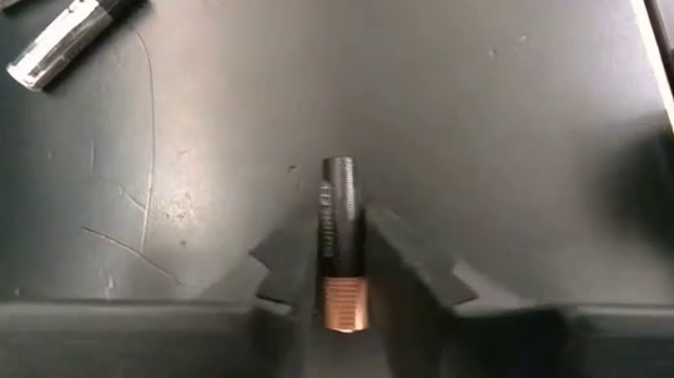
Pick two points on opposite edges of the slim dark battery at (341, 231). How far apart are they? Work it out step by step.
Physical size: about 4.2 cm
Edge pixels: (339, 157), (345, 330)
Size in the image = sqrt((345 - 339)^2 + (330 - 157)^2) = 173 px
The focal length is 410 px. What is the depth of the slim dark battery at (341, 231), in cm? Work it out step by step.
Depth = focal length * physical size / size in the image = 410 * 4.2 / 173 = 10.0 cm
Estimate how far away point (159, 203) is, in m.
0.106
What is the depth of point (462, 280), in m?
0.067
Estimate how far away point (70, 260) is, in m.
0.105
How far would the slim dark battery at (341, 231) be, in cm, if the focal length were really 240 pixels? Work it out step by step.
Depth = focal length * physical size / size in the image = 240 * 4.2 / 173 = 5.8 cm
